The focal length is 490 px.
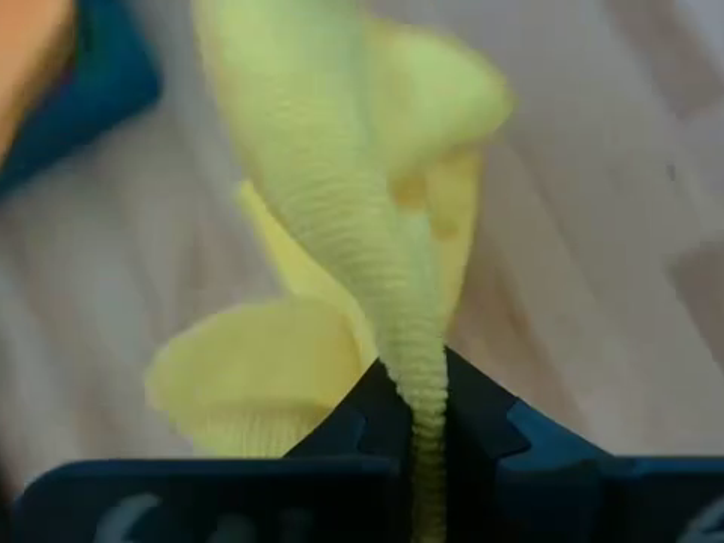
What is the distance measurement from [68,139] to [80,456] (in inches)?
9.07

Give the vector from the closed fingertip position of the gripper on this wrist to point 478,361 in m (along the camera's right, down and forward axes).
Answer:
(0.065, 0.038, 0.209)

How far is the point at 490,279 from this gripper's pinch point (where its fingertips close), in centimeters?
22.3

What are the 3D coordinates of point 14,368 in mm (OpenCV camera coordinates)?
(-266, 75, 372)

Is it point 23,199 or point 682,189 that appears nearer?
point 682,189

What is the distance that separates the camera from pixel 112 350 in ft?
1.180

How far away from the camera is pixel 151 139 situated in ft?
1.195

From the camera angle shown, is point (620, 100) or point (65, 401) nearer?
point (620, 100)

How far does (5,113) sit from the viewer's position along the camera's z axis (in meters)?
0.294

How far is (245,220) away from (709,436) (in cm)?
33.1

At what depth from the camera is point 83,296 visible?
366mm

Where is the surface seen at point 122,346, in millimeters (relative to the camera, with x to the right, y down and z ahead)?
(-176, 55, 359)

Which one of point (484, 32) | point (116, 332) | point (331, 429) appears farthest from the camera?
point (116, 332)

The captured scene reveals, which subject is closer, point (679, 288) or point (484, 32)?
point (679, 288)

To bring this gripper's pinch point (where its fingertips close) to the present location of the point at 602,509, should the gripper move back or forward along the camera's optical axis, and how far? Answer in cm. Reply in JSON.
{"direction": "back", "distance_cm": 7.3}

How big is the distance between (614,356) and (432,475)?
27.2 cm

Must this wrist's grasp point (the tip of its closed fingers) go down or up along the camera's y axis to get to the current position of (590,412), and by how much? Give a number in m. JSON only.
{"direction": "down", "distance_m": 0.069}

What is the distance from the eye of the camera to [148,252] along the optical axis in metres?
0.359

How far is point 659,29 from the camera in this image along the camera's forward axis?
1.018ft

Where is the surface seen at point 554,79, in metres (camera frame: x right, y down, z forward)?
(0.126, -0.126, 0.320)

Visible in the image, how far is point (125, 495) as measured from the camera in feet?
0.116

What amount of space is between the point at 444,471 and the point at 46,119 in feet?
1.124

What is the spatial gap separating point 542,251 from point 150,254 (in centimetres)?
27.6

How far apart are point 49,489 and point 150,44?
405mm

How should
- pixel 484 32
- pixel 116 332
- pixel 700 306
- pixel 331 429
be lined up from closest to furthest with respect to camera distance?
pixel 331 429 < pixel 700 306 < pixel 484 32 < pixel 116 332

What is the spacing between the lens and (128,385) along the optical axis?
1.169 ft

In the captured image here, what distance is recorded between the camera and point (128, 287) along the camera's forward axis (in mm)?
361
